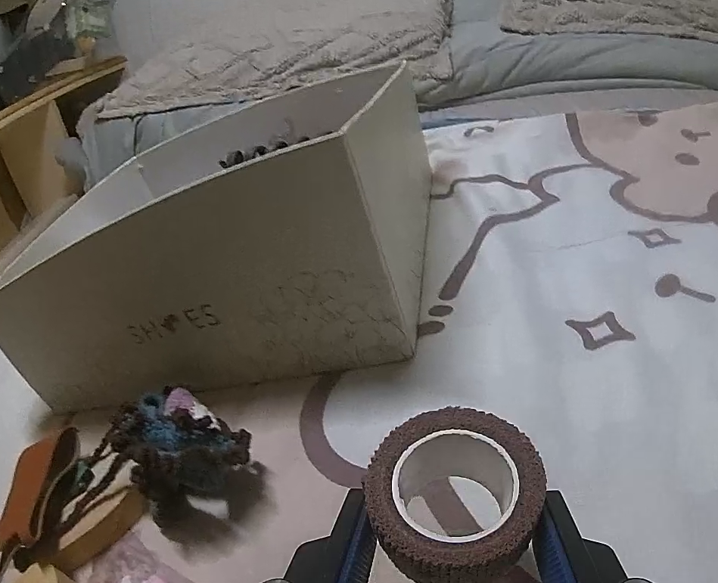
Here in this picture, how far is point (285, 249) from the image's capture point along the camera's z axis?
198mm

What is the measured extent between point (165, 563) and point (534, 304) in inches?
8.23

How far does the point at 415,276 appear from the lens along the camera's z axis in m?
0.259

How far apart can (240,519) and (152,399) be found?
91 mm

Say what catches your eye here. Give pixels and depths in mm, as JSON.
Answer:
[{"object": "brown bandage roll", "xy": [454, 507], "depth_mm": 147}]

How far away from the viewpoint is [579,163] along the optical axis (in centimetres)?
36.9

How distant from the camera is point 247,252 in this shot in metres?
0.202

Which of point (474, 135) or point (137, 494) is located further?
point (474, 135)

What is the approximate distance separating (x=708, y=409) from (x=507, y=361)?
9.1 cm

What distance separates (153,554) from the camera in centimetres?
15.5

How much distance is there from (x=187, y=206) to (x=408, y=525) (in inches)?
6.19

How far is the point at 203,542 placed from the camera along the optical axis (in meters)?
0.166

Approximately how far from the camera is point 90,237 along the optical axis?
20.4 centimetres

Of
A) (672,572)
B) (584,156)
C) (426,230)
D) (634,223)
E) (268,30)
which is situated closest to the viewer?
(672,572)

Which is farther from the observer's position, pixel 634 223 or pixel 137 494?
pixel 634 223

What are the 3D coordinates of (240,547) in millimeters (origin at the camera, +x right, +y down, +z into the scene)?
(-51, 96, 160)

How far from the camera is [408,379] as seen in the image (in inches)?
8.27

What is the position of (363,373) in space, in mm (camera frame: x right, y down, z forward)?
(2, 39, 225)
